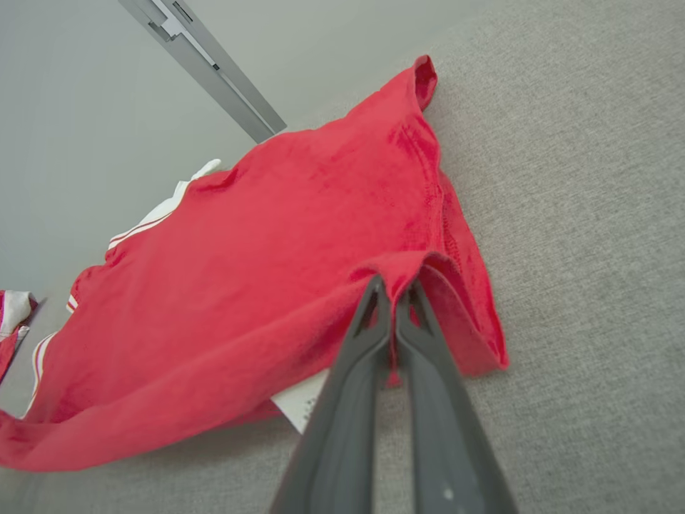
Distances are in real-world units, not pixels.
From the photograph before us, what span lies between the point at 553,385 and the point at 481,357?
27mm

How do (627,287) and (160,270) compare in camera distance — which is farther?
(160,270)

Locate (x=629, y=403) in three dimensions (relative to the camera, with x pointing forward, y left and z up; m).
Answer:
(0.108, -0.097, -0.050)

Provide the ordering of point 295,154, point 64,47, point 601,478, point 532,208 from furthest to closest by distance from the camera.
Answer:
1. point 64,47
2. point 295,154
3. point 532,208
4. point 601,478

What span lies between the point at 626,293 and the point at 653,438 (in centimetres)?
5.1

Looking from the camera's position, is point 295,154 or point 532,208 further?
point 295,154

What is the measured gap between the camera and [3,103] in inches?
26.40

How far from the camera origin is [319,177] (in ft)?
0.853

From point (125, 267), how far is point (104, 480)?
0.658ft

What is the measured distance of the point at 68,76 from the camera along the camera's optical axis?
0.642m

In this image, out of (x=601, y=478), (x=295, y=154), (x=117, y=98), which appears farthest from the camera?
(x=117, y=98)

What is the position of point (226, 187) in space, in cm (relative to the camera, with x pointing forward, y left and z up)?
(35.2, 11.1, 6.7)

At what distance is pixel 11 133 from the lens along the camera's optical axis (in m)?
0.714

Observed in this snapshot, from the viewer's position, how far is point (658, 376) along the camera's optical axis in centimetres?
10.6

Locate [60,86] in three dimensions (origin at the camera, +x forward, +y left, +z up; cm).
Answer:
(65.4, 50.2, 30.5)

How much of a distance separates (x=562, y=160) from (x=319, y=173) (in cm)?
16.0

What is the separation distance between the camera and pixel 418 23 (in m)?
0.588

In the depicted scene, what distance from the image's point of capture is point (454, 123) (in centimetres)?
22.7

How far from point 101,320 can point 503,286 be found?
1.109 ft

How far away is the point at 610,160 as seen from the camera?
0.152 m

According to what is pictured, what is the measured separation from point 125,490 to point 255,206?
0.204 metres

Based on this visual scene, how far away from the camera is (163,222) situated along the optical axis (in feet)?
1.285

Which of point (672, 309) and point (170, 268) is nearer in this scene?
point (672, 309)
